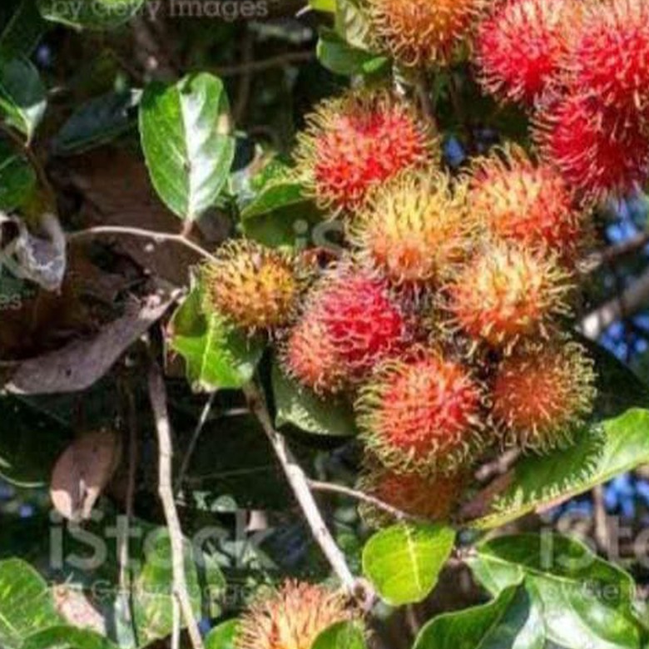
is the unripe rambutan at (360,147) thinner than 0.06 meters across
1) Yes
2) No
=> 1)
